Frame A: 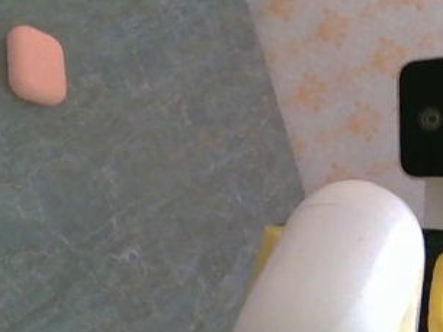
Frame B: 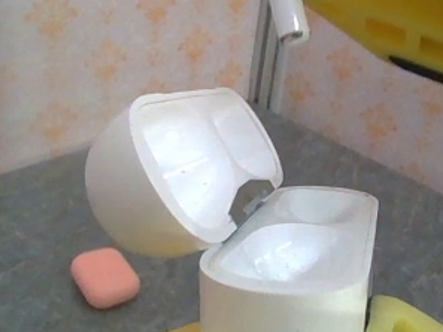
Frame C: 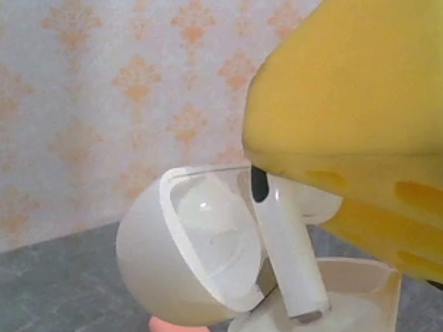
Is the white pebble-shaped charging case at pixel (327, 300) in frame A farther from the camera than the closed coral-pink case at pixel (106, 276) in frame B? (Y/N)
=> N
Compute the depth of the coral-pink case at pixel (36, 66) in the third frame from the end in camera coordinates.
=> About 427 mm
